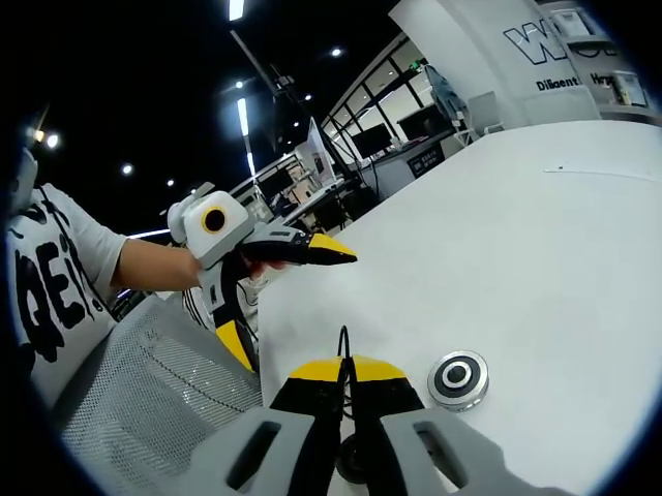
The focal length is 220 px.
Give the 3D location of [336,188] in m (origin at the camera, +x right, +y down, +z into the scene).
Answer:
(-0.014, -0.217, 0.706)

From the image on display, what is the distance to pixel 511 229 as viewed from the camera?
0.694ft

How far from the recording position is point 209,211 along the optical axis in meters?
0.19

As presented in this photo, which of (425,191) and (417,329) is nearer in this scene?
(417,329)

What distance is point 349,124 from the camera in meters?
4.18

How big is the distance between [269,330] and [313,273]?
15.9 cm

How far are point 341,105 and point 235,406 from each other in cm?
502.0

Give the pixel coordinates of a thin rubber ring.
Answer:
(343, 339)

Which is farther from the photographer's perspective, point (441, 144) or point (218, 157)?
point (218, 157)

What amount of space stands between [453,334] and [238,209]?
24.1 centimetres

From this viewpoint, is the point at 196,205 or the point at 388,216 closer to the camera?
the point at 196,205

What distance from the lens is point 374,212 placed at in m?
0.61

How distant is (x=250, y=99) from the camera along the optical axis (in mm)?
2511

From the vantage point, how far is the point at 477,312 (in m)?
0.16

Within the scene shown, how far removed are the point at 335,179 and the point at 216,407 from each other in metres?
0.68

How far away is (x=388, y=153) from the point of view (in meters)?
2.33

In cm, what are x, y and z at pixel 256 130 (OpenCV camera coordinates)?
(-158.4, -229.4, 339.2)

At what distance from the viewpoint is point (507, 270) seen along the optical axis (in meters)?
0.17
